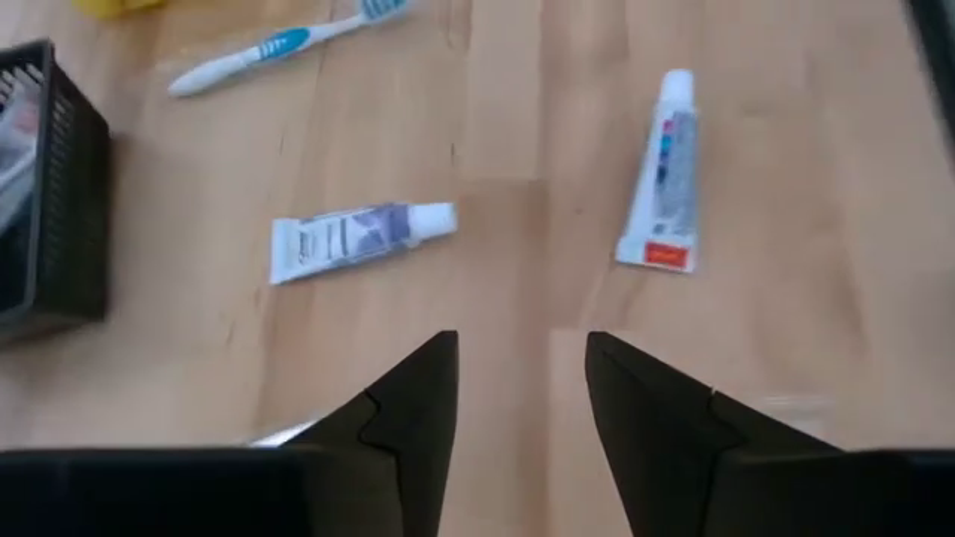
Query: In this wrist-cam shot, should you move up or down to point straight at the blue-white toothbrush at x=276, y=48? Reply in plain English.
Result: Looks like up.
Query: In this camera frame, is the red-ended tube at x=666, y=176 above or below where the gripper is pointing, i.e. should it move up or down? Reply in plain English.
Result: I'd say up.
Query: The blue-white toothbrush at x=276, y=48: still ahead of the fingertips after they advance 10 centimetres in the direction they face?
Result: yep
